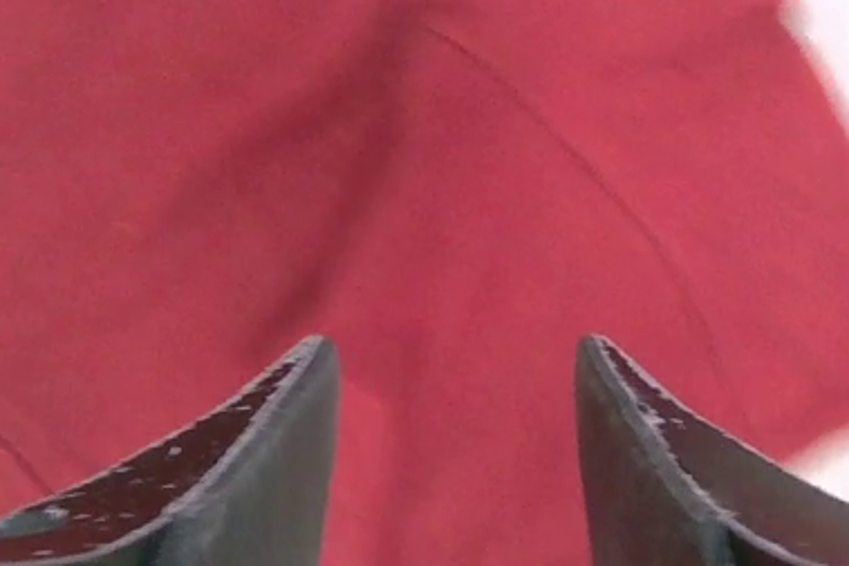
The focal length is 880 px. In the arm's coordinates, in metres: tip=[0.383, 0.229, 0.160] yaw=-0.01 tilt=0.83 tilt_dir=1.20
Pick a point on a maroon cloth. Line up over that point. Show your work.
Maroon cloth: pixel (204, 30)
Where the gripper would land: (300, 257)
Gap right in the image: about -0.028 m
Gap up in the image: about 0.071 m
Image right, in the arm's axes = (cos(yaw), sin(yaw)) = (cos(-0.01), sin(-0.01)) = (1.000, -0.010)
Image up, in the arm's axes = (-sin(yaw), cos(yaw)) = (0.010, 1.000)
Move = gap right * image right + gap up * image up = -0.028 * (1.000, -0.010) + 0.071 * (0.010, 1.000) = (-0.027, 0.071) m
Goal = tip + move = (0.383, 0.229) + (-0.027, 0.071) = (0.356, 0.300) m
Length of the move = sqrt((-0.027)^2 + 0.071^2) = 0.076 m
Lined up to begin with (within 0.02 m)? 0.076 >= 0.02, so no
